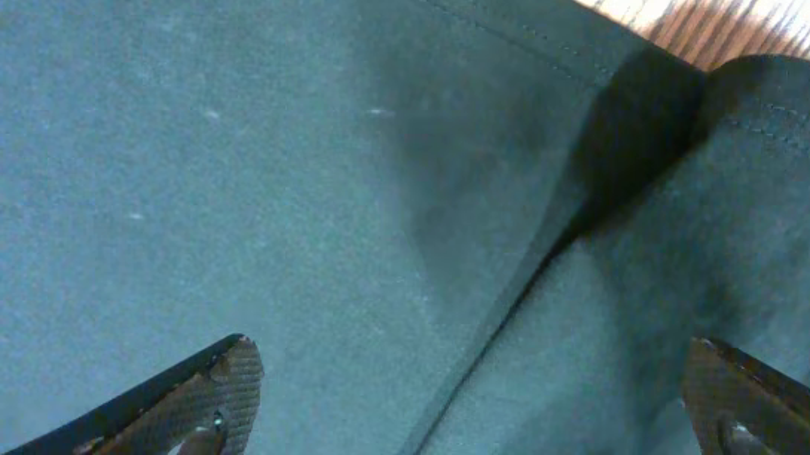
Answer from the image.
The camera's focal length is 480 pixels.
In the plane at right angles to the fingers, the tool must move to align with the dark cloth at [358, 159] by 1.5 inches left and 0.5 inches up.
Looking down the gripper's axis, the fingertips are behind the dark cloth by 3.1 inches.
